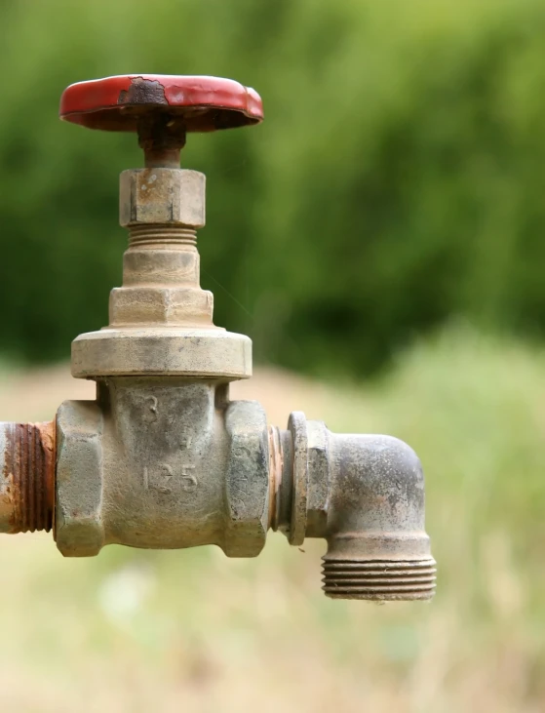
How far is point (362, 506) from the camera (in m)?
0.565
